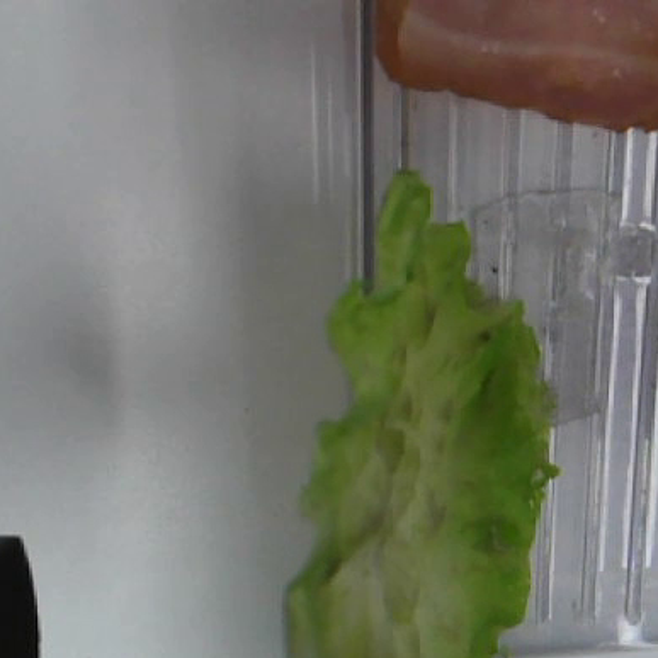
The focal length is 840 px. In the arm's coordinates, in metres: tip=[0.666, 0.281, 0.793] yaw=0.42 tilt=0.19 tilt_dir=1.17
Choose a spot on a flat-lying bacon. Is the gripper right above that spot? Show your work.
Flat-lying bacon: pixel (609, 63)
Going straight down, the gripper lands at: (357, 577)
Offset right in the image: about 0.056 m
Offset up in the image: about 0.080 m
Image right, in the arm's axes = (cos(yaw), sin(yaw)) = (cos(0.42), sin(0.42)) = (0.913, 0.408)
Image up, in the arm's axes = (-sin(yaw), cos(yaw)) = (-0.408, 0.913)
Move = offset right * image right + offset up * image up = 0.056 * (0.913, 0.408) + 0.080 * (-0.408, 0.913) = (0.018, 0.096) m
New position = tip + move = (0.666, 0.281) + (0.018, 0.096) = (0.684, 0.377) m
Distance to move = sqrt(0.018^2 + 0.096^2) = 0.098 m
Lined up (within 0.02 m)? 0.098 >= 0.02, so no
